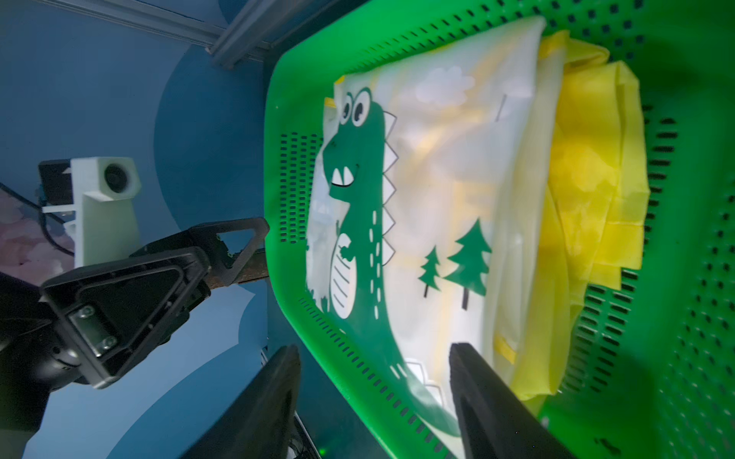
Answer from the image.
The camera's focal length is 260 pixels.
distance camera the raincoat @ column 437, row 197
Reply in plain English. I'd estimate 5.8 inches.
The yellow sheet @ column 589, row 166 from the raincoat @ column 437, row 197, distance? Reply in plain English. They're about 3.1 inches apart.
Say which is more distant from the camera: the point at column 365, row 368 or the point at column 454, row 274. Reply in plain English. the point at column 365, row 368
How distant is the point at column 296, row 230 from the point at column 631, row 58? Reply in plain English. Straight line: 12.1 inches.
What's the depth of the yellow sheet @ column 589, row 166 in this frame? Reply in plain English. The yellow sheet @ column 589, row 166 sits about 5.3 inches away.
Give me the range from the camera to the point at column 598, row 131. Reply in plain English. Maybe 5.0 inches.
